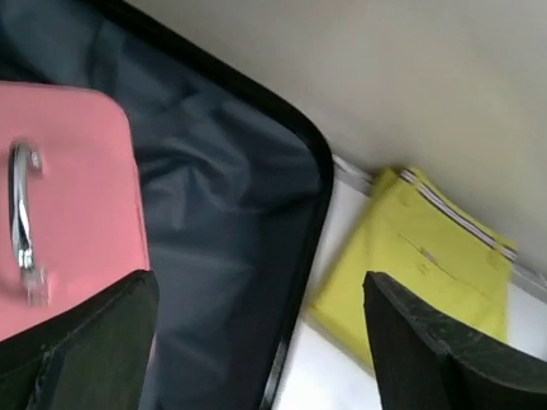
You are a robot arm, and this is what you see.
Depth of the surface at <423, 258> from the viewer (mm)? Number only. 633
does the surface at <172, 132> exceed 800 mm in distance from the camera no
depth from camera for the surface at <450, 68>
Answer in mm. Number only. 536
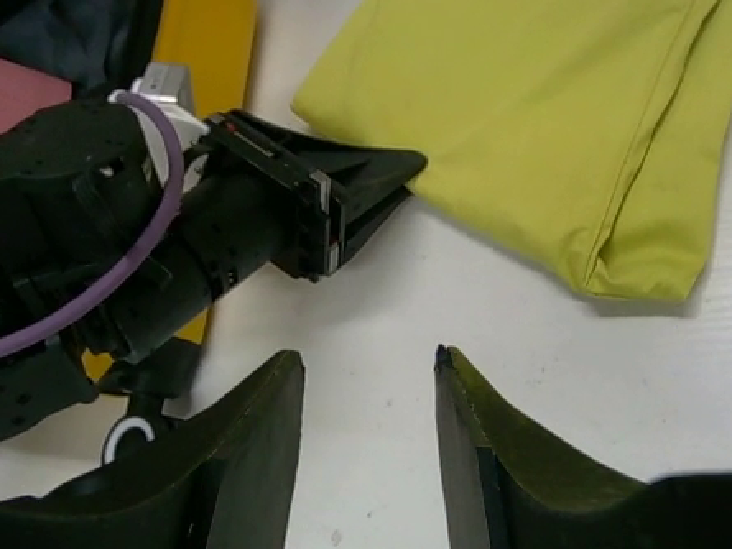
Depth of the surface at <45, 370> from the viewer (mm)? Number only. 286
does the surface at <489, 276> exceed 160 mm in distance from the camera yes
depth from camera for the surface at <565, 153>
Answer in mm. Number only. 332
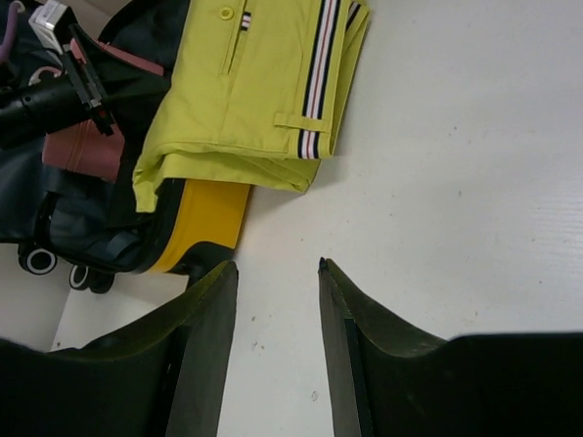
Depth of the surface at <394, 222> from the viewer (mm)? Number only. 334
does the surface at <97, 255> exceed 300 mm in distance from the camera yes
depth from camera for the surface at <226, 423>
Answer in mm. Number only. 395
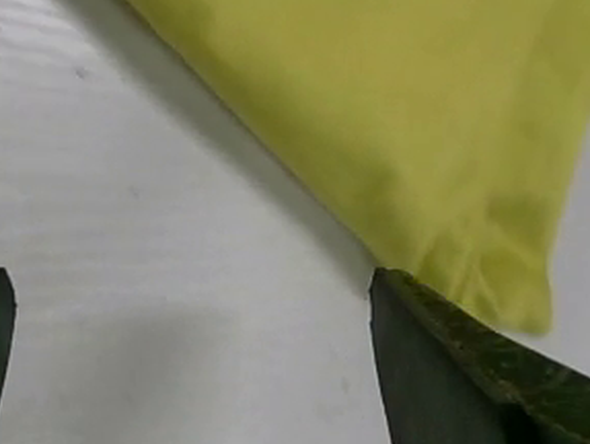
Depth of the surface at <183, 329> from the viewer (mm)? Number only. 185
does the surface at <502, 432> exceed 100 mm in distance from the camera no
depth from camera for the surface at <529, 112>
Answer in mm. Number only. 235
